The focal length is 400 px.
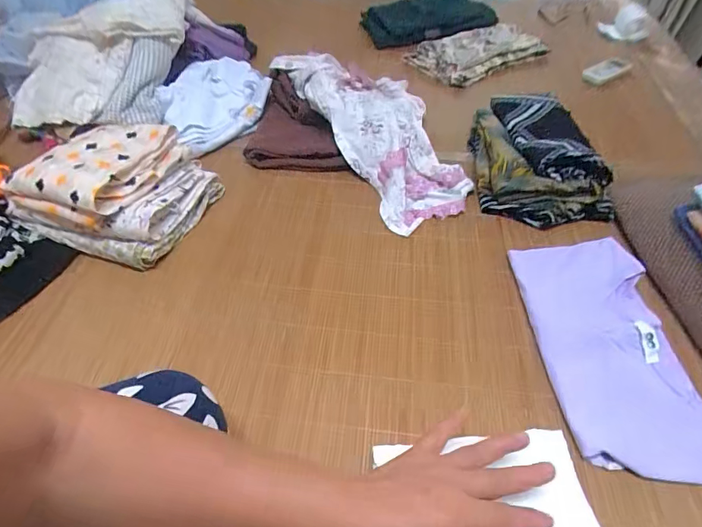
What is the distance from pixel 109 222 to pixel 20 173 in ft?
0.567

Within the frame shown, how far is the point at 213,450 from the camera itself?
0.934 feet

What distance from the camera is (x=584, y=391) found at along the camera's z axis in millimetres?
458

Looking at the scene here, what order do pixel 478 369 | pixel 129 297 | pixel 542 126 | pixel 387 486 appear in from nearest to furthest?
pixel 387 486 → pixel 478 369 → pixel 129 297 → pixel 542 126

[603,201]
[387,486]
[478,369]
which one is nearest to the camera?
[387,486]

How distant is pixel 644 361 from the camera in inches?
18.55

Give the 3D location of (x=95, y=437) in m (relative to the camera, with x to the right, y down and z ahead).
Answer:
(-0.157, 0.107, 0.249)

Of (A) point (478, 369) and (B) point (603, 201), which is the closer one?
(A) point (478, 369)

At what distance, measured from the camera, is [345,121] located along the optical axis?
0.745 meters

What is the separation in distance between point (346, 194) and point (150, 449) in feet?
1.768

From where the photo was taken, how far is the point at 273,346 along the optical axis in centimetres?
52.3

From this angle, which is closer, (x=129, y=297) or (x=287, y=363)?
(x=287, y=363)

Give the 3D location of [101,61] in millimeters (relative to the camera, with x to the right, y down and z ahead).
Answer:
(-495, -400, 801)

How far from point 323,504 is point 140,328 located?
0.378m

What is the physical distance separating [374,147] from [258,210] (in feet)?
0.773

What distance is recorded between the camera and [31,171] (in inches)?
23.55

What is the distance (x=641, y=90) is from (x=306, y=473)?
3.876 feet

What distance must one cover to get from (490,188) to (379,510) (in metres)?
0.533

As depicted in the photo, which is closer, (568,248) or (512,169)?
(568,248)

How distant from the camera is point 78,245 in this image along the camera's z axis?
62.2 cm

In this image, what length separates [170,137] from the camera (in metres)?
0.641

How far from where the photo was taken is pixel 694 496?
39.6 centimetres

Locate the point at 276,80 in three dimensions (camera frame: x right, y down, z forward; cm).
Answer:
(-15.6, -38.2, 84.3)
